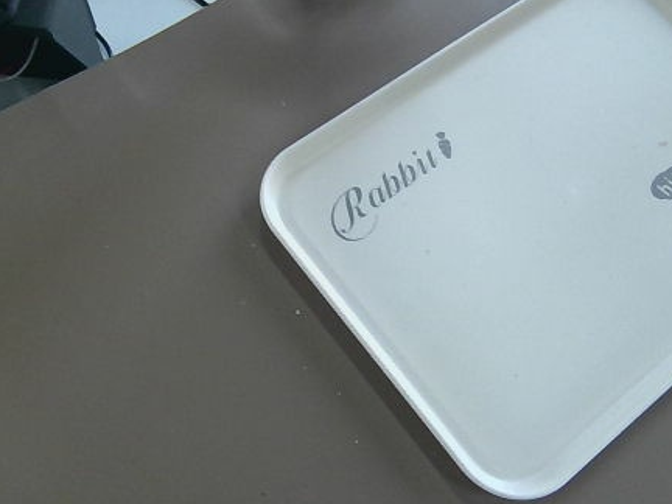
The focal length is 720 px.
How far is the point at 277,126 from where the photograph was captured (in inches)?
16.11

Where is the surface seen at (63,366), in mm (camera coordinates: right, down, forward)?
(-133, 56, 352)

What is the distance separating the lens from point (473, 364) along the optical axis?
0.365 m

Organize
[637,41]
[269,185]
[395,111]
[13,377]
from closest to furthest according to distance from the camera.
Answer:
[13,377]
[269,185]
[395,111]
[637,41]

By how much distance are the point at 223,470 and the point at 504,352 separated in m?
0.152

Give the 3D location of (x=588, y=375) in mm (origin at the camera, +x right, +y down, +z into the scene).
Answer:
(130, 64, 368)

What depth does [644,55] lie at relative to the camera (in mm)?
446

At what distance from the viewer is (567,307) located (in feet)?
1.249

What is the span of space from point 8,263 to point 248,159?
0.134 metres

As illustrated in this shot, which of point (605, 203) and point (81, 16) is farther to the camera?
point (81, 16)

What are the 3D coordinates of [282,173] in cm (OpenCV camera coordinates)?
(-2.9, -4.2, 39.1)

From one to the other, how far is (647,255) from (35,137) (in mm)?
340

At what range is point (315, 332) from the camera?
14.45 inches

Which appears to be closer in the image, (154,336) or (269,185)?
(154,336)

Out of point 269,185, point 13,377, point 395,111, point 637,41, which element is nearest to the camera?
point 13,377

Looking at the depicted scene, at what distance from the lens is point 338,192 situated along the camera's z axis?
39.6 centimetres

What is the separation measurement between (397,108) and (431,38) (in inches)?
2.15

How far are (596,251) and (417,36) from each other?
0.165m

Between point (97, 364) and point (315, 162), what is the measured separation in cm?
15.5

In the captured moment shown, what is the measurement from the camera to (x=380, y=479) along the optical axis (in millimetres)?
342

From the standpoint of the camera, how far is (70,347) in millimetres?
356

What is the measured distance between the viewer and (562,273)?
1.274 ft

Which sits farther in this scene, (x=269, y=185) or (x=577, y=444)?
(x=269, y=185)
